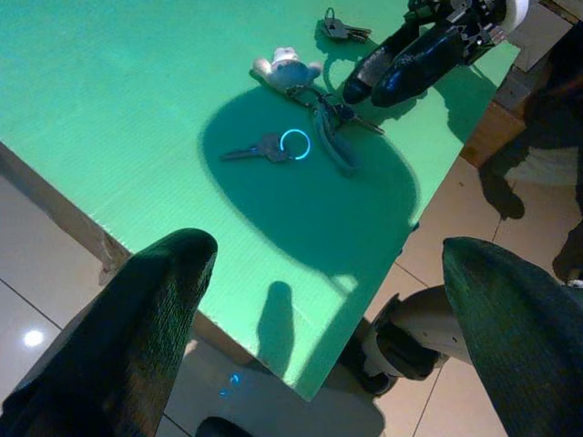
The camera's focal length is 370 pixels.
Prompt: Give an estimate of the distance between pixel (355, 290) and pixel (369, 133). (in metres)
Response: approx. 0.137 metres

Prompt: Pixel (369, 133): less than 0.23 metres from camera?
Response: no

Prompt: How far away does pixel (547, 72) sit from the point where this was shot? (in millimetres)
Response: approx. 938 millimetres

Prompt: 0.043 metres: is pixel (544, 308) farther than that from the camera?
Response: yes

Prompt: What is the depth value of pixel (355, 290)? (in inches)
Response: approx. 9.8 inches

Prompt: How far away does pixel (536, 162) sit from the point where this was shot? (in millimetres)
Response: approx. 1118 millimetres

